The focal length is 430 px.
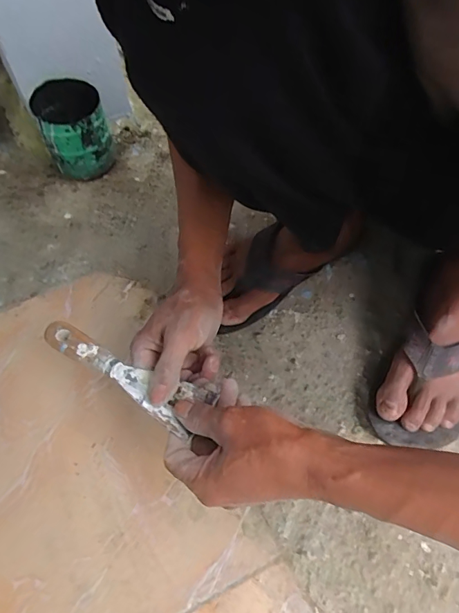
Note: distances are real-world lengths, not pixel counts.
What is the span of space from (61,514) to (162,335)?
22.3 cm

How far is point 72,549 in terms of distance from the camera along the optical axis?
1.372ft

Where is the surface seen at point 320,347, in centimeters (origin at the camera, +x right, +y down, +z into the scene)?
(11.1, 5.0, 52.7)

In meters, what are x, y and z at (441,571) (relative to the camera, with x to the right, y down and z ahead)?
(0.199, 0.248, 0.405)

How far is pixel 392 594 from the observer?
1.298ft

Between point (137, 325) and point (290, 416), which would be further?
point (137, 325)

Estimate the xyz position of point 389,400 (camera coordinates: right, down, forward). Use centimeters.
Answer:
(16.8, 9.9, 45.3)

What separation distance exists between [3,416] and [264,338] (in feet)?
1.042

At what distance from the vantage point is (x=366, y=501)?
9.48 inches

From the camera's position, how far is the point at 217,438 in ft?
1.001

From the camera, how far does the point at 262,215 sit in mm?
640

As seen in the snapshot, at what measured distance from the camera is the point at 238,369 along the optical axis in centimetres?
51.3

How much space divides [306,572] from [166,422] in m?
0.207

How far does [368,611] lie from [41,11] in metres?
0.787

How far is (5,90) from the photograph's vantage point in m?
0.801

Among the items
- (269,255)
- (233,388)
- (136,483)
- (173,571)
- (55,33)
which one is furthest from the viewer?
(55,33)

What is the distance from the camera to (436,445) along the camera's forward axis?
0.448m

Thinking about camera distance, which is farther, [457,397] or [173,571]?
[457,397]

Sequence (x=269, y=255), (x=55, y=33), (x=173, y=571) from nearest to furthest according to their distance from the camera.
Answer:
(x=173, y=571), (x=269, y=255), (x=55, y=33)

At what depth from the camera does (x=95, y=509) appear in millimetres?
437

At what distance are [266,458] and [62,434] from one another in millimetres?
296

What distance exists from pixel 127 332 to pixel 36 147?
39.3 cm

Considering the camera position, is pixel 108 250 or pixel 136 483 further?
pixel 108 250
